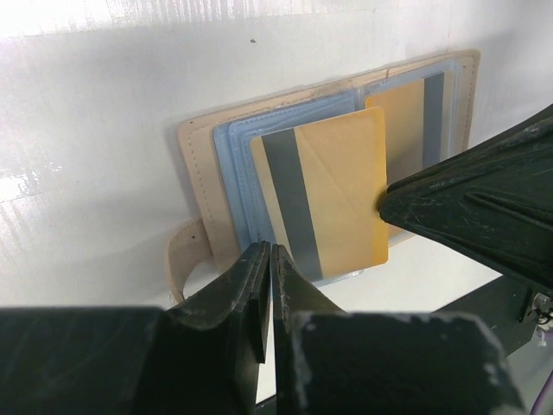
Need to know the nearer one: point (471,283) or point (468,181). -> point (468,181)
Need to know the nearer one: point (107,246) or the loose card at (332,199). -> point (107,246)
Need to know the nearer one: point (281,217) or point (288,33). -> point (288,33)
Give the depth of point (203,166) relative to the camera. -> 13.5 cm
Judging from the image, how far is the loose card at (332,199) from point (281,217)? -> 2.5 cm
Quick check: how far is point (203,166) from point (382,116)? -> 7.8 cm
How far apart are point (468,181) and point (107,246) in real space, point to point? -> 14.4 cm
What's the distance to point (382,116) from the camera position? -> 14.3 cm
